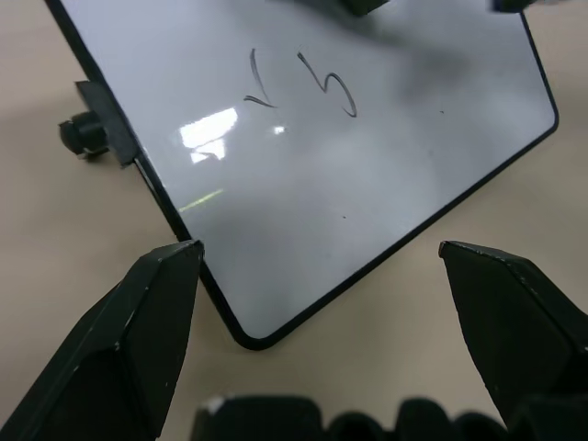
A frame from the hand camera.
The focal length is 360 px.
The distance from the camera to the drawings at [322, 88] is 174 mm.
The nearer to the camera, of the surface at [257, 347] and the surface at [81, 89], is the surface at [81, 89].
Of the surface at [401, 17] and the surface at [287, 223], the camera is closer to the surface at [287, 223].
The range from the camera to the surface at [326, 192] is 173 mm.
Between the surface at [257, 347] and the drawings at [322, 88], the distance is 123 mm.
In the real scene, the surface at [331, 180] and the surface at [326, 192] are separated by 6 mm, point to point.
